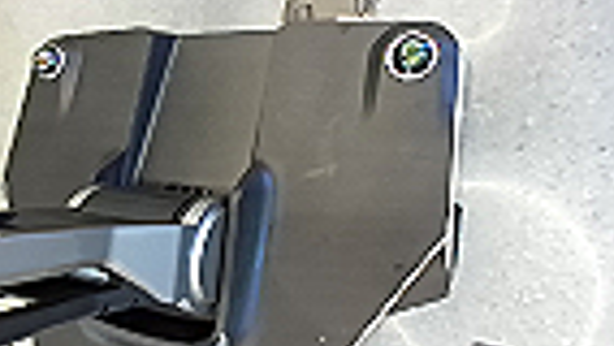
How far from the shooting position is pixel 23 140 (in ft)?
1.933

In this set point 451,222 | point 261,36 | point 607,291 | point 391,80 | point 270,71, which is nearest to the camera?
point 451,222

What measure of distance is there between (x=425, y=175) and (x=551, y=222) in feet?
1.158

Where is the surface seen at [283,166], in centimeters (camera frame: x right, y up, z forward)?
(-2.8, 0.8, 45.2)

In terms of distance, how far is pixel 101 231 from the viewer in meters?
0.295

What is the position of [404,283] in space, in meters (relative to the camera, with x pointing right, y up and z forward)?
(0.098, -0.111, 0.397)

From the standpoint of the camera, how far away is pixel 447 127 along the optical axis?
416 millimetres

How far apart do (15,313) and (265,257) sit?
0.231 m

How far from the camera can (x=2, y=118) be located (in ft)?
3.216

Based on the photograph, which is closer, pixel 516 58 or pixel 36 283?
pixel 36 283

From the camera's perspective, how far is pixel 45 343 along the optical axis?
502mm

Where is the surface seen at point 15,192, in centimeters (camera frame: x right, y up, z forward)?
(-44.2, -3.0, 57.6)

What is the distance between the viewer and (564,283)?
24.71 inches

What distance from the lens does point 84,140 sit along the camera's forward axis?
1.811ft

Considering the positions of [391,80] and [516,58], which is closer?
[391,80]

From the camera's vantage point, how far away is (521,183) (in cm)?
65.0

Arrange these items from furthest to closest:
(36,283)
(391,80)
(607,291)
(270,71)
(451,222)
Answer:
(607,291)
(270,71)
(391,80)
(451,222)
(36,283)

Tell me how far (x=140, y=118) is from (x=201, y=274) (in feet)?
0.899

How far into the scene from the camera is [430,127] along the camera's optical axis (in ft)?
1.382

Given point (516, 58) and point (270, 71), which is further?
point (516, 58)

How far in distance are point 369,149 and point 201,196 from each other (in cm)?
19.0

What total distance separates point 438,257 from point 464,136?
0.335m

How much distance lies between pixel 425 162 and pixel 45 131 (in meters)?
0.549
